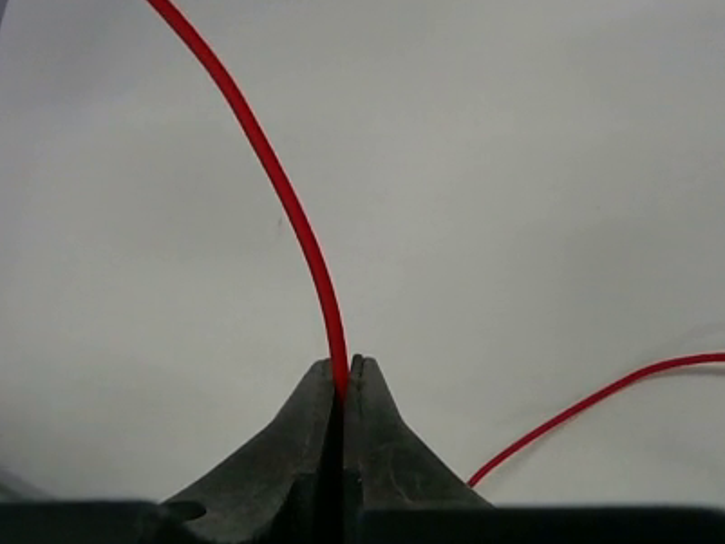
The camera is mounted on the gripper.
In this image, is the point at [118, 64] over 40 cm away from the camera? yep
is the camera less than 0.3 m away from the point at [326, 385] yep
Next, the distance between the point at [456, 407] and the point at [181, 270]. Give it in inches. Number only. 8.0
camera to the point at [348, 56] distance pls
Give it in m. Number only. 0.375
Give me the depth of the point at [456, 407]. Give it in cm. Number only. 29.2
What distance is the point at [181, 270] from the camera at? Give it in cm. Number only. 42.2
